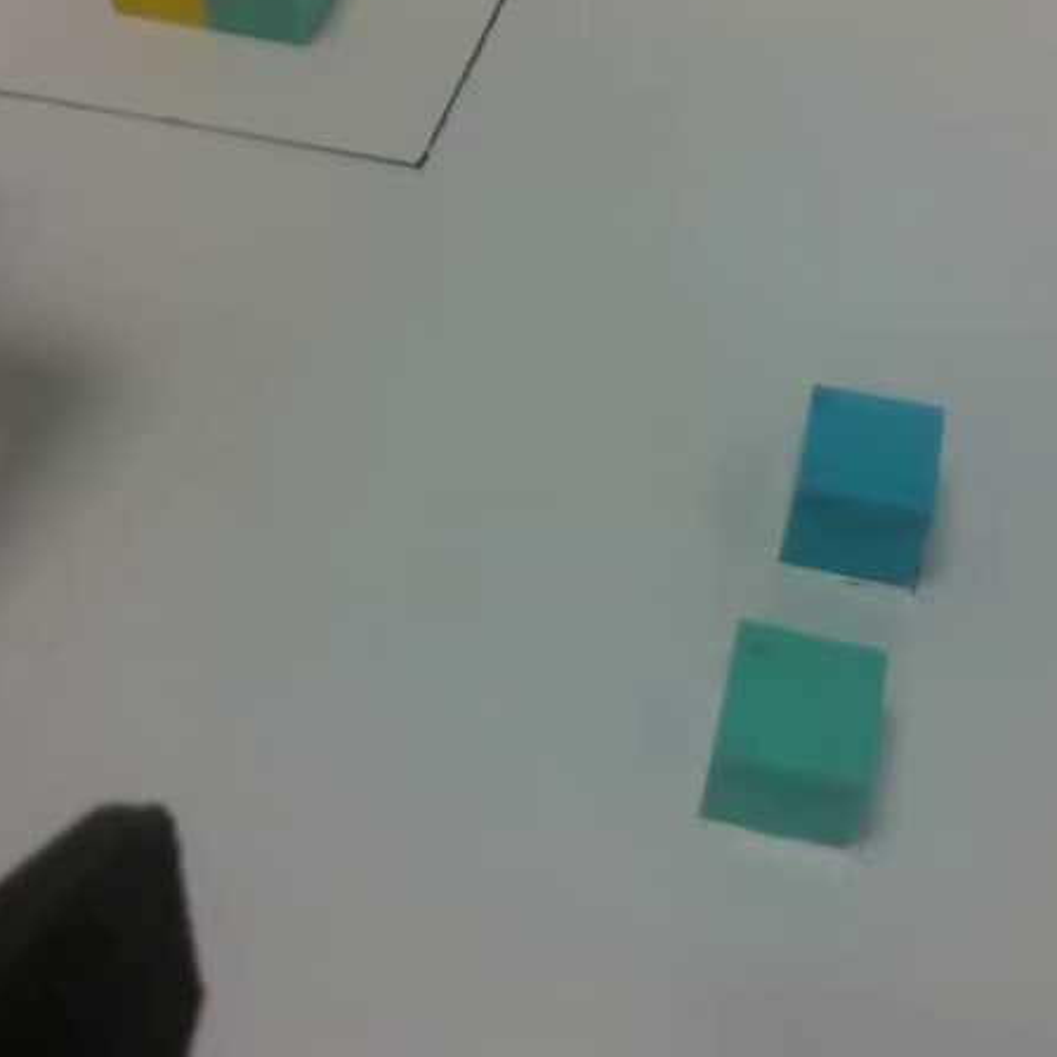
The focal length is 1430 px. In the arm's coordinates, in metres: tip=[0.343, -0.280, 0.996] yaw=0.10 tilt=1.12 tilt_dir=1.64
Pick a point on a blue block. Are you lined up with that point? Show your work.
Blue block: pixel (871, 456)
Going straight down, the gripper lands: below the image
Error right in the image ≈ 0.084 m
Error up in the image ≈ 0.215 m
Image right, in the arm's axes = (cos(yaw), sin(yaw)) = (cos(0.10), sin(0.10)) = (0.995, 0.100)
Image up, in the arm's axes = (-sin(yaw), cos(yaw)) = (-0.100, 0.995)
Move = error right × image right + error up × image up = 0.084 × (0.995, 0.100) + 0.215 × (-0.100, 0.995) = (0.062, 0.222) m
Goal = tip + move = (0.343, -0.280) + (0.062, 0.222) = (0.405, -0.058) m
Length of the move = √(0.062² + 0.222²) = 0.230 m
Lined up (within 0.02 m)? 0.230 ≥ 0.02, so no
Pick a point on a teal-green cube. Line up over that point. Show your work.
Teal-green cube: pixel (798, 749)
Going straight down, the gripper lands: below the image
Error right in the image ≈ 0.056 m
Error up in the image ≈ 0.124 m
Image right, in the arm's axes = (cos(yaw), sin(yaw)) = (cos(0.10), sin(0.10)) = (0.995, 0.100)
Image up, in the arm's axes = (-sin(yaw), cos(yaw)) = (-0.100, 0.995)
Move = error right × image right + error up × image up = 0.056 × (0.995, 0.100) + 0.124 × (-0.100, 0.995) = (0.043, 0.129) m
Goal = tip + move = (0.343, -0.280) + (0.043, 0.129) = (0.386, -0.151) m
Length of the move = √(0.043² + 0.129²) = 0.136 m
Lined up before the move (within 0.02 m)? 0.136 ≥ 0.02, so no
